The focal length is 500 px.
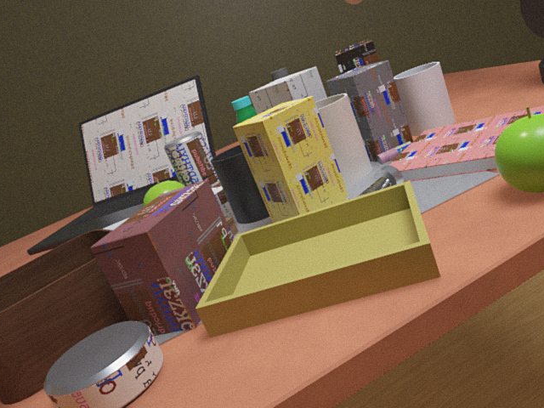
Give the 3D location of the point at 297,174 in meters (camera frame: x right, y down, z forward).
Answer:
(0.028, -0.033, 0.553)

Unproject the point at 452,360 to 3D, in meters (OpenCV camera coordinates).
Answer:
(0.523, 0.454, 1.413)

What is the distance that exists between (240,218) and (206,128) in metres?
0.502

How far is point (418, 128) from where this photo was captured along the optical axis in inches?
29.32

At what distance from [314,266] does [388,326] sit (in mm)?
131

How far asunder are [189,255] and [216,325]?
79 millimetres

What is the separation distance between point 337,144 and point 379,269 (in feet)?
0.980

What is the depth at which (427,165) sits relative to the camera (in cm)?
55.6

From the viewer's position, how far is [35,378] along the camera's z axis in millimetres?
442

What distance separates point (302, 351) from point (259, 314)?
0.061 metres

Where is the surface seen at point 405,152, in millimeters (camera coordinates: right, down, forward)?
(173, -67, 636)

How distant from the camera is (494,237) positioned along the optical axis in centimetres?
38.6

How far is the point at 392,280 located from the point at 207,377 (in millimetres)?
153

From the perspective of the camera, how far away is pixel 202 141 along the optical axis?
0.808 m

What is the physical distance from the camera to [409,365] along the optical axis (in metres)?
1.466

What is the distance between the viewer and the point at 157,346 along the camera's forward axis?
40.4 cm

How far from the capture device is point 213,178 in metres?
0.815

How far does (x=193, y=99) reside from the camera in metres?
1.139
